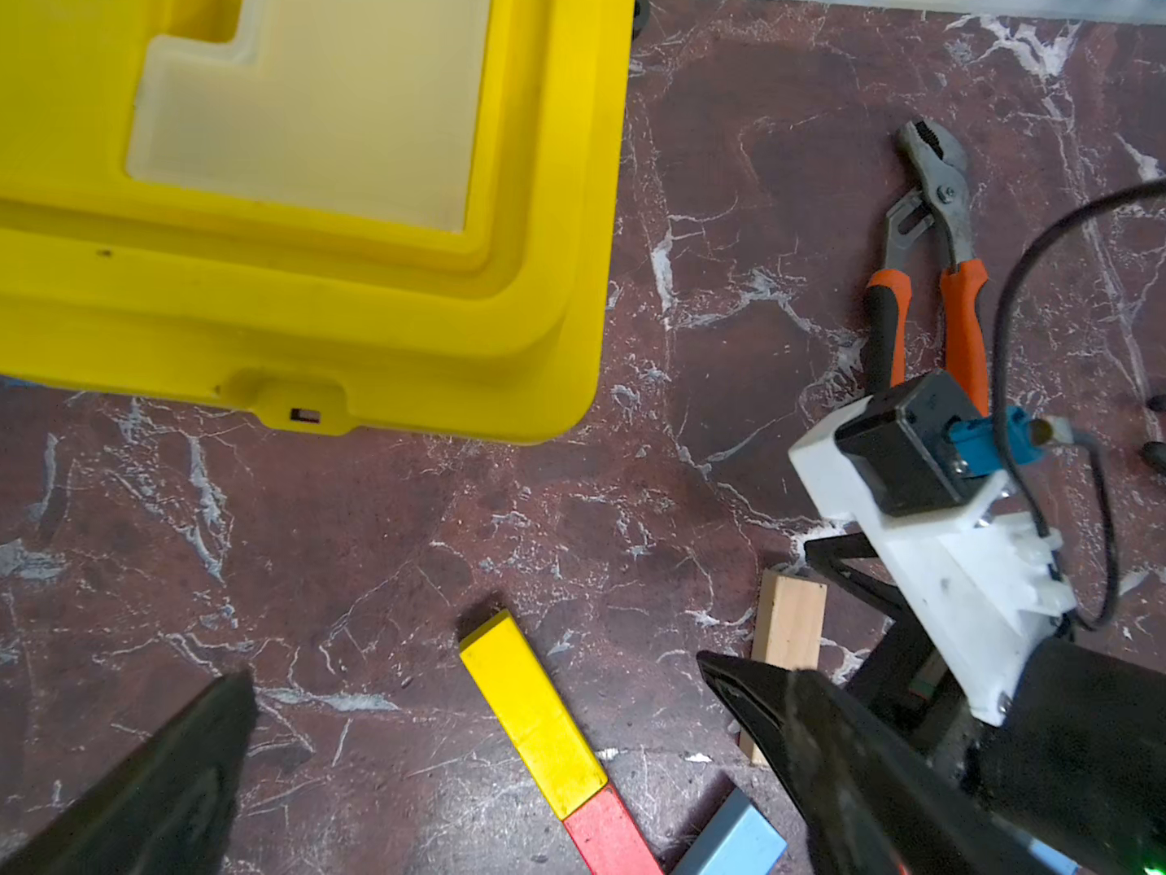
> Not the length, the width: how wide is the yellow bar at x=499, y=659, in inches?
1.2 in
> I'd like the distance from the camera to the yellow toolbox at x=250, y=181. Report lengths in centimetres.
11.1 cm
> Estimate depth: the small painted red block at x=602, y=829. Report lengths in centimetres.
26.6 cm
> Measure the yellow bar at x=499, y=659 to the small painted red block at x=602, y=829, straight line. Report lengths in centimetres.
9.2 cm
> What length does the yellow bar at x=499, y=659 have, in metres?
0.094 m
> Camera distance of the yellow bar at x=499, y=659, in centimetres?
26.7 cm
